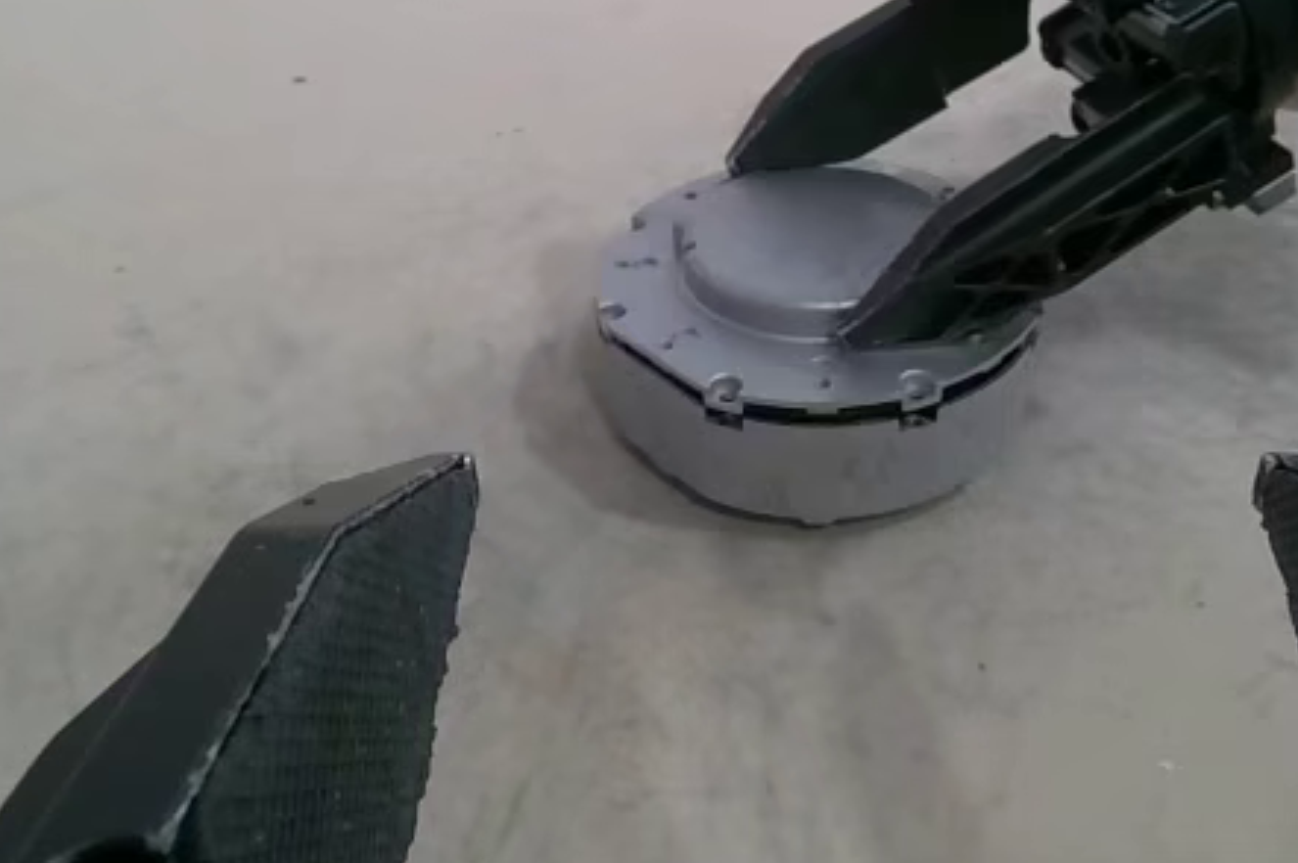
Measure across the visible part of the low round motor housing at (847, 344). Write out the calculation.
Actual span ≈ 8.0 cm
Edge pixels: (603, 344), (1032, 344)
Apparent span = 1032 - 603 = 429 px
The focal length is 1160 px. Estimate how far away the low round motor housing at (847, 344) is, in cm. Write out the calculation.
Distance = focal length × actual span / apparent span = 1160 × 8.0 / 429 = 21.6 cm
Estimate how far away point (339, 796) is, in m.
0.074
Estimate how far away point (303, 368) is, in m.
0.256
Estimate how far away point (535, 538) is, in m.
0.218
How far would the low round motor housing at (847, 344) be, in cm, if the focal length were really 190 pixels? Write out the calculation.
Distance = focal length × actual span / apparent span = 190 × 8.0 / 429 = 3.5 cm
